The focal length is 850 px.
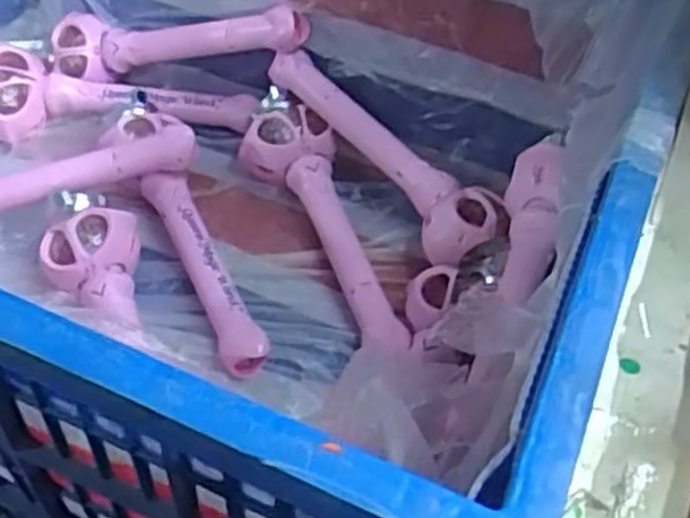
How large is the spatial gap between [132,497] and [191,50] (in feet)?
1.95

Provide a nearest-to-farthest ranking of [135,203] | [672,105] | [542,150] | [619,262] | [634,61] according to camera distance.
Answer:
[619,262]
[672,105]
[634,61]
[542,150]
[135,203]

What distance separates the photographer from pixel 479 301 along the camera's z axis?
0.57m

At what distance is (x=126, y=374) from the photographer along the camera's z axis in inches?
13.89

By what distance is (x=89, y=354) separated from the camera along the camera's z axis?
1.176 ft

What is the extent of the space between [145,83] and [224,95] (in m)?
0.10

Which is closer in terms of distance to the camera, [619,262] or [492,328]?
[619,262]

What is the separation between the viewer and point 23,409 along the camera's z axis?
0.49m

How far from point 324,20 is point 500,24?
18.7cm

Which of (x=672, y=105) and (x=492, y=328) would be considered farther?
(x=492, y=328)

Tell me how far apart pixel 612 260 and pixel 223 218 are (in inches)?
23.73

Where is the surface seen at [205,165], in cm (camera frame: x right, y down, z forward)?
(-16.6, -11.1, 100.4)

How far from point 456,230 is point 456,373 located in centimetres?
26.1

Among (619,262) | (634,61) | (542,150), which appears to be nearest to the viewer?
(619,262)

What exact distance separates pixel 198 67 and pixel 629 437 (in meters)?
0.75

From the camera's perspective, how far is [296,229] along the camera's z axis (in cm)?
93.8

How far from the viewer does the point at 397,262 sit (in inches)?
35.84

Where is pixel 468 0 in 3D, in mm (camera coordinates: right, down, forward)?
(119, -248, 812)

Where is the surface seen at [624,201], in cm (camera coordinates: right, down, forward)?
(14.1, -2.9, 43.1)

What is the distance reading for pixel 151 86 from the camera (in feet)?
3.23

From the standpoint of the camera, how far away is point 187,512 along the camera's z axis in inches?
19.17

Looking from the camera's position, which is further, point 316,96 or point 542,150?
point 316,96

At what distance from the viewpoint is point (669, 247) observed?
1.432 ft
